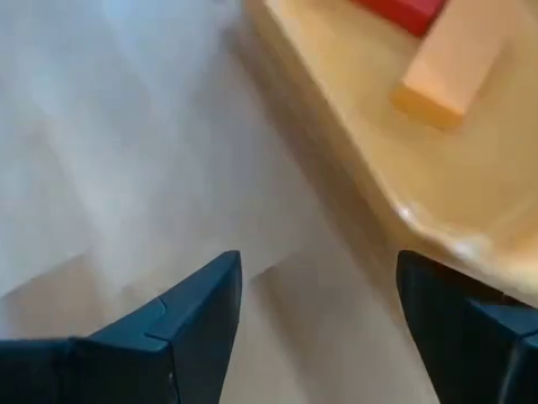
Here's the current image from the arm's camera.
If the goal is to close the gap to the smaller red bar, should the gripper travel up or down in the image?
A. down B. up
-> B
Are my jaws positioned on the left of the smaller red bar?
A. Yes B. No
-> A
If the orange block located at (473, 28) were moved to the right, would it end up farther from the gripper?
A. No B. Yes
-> B
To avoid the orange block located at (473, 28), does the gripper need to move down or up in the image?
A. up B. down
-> B
